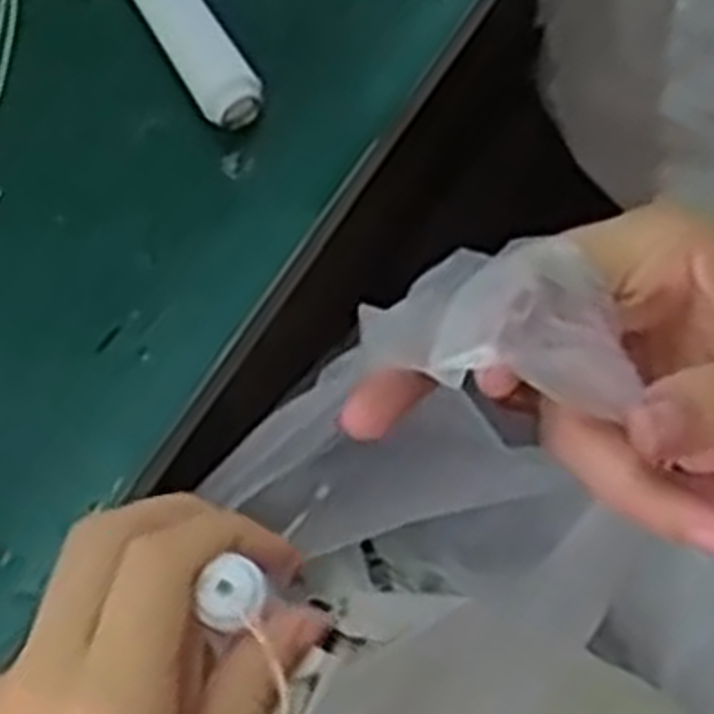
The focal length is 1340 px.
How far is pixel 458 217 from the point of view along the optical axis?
91.1 centimetres

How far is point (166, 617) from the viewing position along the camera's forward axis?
0.951 ft

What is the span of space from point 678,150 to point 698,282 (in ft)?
1.538

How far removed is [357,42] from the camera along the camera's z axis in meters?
0.452

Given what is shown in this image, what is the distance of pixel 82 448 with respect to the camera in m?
0.376

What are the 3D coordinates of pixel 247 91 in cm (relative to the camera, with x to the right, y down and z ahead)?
(-3.4, -8.2, 41.8)

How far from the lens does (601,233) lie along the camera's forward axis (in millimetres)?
320

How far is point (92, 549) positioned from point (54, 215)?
146mm

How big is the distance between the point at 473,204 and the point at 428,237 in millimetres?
37

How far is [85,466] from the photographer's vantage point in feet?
1.222

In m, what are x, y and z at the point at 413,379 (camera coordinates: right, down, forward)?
(0.012, 0.005, 0.297)

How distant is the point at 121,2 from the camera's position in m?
0.445

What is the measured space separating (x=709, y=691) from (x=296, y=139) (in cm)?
34.8

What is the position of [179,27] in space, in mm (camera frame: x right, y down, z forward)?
(-57, -105, 435)

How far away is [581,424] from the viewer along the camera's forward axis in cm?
32.1

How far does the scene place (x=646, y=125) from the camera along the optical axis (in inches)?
29.91
